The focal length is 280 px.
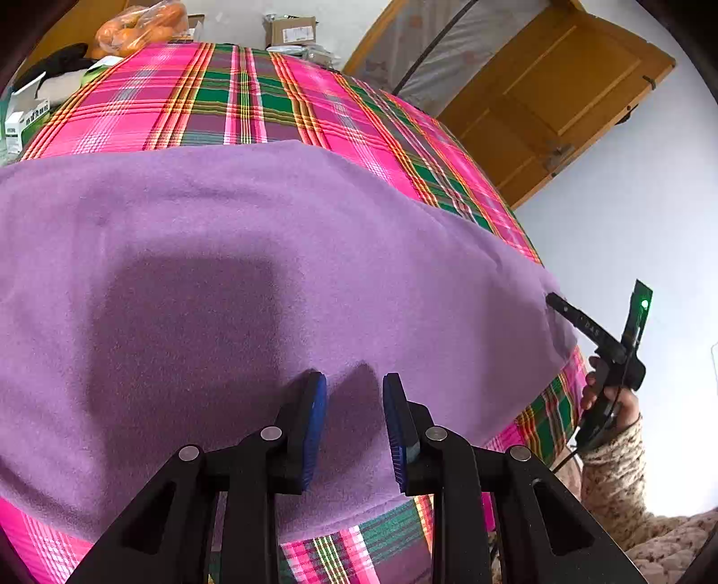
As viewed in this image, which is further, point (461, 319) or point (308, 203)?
point (461, 319)

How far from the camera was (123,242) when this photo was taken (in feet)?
0.305

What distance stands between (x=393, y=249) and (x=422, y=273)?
0.028 meters

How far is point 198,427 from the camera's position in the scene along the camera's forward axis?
0.293ft

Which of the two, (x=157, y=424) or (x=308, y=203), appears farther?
(x=308, y=203)

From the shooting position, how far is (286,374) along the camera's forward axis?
0.387ft

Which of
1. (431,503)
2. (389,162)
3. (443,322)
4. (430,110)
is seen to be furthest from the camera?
(430,110)

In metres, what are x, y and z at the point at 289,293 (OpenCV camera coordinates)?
(-0.033, -0.008, 0.134)

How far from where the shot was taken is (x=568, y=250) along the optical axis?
41.55 inches

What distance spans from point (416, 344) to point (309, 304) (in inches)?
2.82

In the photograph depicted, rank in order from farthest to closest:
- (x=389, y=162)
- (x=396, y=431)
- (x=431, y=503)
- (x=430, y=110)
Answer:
(x=430, y=110)
(x=389, y=162)
(x=431, y=503)
(x=396, y=431)

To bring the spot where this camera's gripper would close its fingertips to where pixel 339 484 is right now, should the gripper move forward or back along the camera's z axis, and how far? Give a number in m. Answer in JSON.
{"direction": "back", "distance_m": 0.023}

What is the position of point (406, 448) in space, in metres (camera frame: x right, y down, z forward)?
(0.014, 0.041, 0.073)

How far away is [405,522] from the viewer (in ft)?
0.383

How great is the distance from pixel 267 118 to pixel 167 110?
0.344 ft

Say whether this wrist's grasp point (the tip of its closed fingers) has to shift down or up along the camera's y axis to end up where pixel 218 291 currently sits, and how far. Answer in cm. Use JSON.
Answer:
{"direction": "up", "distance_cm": 4.3}

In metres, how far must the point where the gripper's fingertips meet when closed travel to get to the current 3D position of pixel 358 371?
0.008

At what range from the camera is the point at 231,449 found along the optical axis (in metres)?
0.073

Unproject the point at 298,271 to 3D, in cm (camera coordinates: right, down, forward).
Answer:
(-3.0, -1.9, 14.1)

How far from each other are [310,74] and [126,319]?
1.615ft

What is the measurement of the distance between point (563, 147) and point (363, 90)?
1.016 meters

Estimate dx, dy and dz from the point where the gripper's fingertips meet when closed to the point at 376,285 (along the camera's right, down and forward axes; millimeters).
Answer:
(12, -49, 37)

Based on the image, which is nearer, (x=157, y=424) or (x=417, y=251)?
(x=157, y=424)

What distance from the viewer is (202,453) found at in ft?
0.210

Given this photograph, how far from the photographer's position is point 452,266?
0.721 ft

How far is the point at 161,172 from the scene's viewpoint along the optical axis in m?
0.108

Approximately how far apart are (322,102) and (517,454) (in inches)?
15.97
